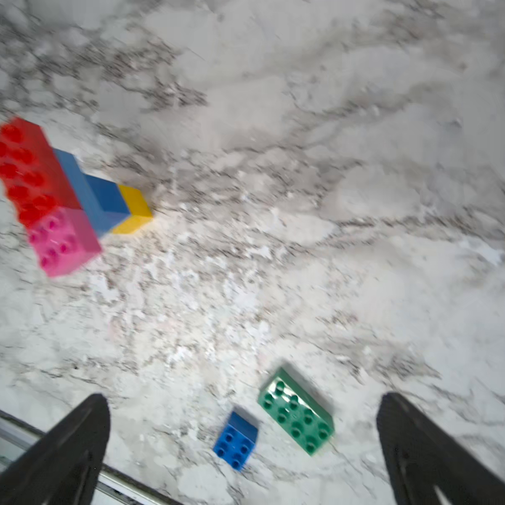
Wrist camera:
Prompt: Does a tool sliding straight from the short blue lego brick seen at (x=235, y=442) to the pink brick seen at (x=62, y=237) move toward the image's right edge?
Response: No

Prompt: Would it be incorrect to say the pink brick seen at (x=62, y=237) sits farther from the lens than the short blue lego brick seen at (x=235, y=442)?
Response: Yes

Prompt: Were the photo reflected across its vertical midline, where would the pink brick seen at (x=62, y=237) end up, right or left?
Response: Right

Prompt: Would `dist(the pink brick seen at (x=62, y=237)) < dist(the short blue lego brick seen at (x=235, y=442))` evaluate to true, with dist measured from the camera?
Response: Yes

